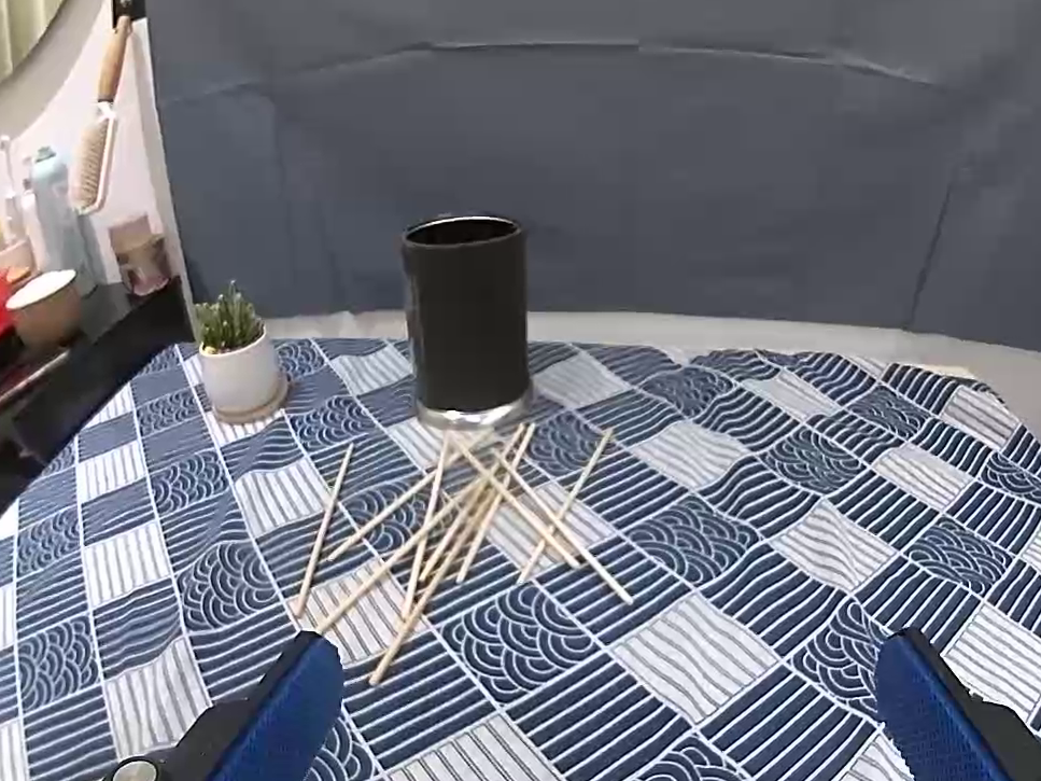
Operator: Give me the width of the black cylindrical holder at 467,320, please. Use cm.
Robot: 10.1
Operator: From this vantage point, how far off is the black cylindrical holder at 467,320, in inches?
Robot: 20.7
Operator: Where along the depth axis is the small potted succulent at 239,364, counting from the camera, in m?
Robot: 0.546
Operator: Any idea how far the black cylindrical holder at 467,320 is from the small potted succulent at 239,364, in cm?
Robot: 22.8
